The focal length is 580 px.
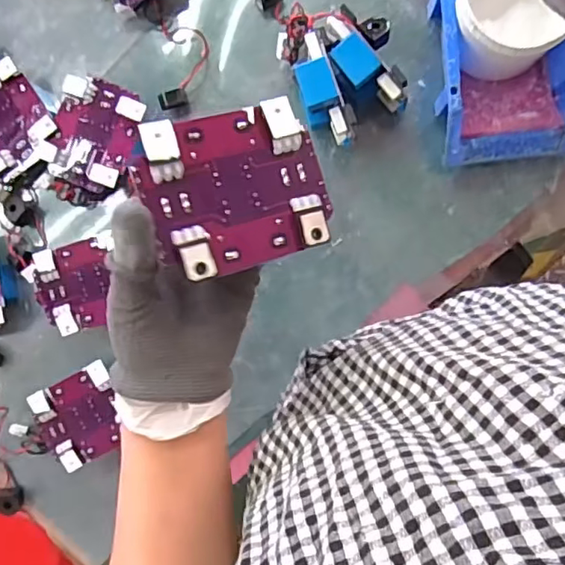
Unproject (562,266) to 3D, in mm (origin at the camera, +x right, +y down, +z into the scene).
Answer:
(631, -36, 1298)

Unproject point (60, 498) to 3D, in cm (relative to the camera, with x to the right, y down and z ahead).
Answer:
(-23.2, 22.5, 60.0)

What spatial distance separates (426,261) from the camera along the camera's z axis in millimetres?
555

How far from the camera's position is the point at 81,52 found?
22.52 inches

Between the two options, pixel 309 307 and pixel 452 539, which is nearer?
pixel 452 539

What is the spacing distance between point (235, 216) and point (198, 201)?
0.021 metres

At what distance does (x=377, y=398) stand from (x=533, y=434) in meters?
0.101

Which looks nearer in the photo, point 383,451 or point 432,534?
point 432,534

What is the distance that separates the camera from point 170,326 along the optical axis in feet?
1.020

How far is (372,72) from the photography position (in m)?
0.474

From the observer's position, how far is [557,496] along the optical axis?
183mm

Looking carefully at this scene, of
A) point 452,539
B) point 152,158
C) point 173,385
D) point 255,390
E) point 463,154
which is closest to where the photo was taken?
point 452,539

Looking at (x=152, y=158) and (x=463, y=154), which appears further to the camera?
(x=463, y=154)

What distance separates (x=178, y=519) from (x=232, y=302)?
124mm

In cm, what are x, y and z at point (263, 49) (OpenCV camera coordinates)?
(-1.9, -22.8, 56.4)

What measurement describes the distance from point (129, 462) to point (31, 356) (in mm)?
315

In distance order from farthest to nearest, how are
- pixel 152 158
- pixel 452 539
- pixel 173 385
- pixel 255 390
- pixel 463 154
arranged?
pixel 255 390
pixel 463 154
pixel 173 385
pixel 152 158
pixel 452 539

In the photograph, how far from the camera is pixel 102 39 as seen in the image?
0.569 meters

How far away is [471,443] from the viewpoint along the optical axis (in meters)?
0.229

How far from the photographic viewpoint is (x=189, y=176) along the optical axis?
0.295 meters

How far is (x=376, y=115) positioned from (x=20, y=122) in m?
0.340

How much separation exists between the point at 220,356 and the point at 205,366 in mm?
11

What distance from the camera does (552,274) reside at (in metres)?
1.299
